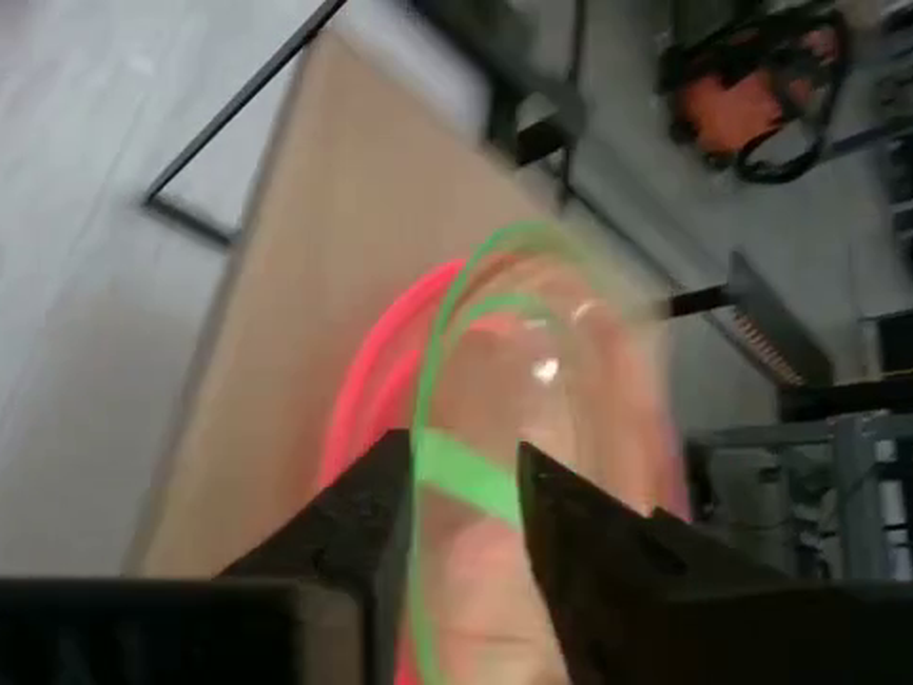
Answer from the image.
The camera is separated from the green plate at (449,381) by 17.0 centimeters.
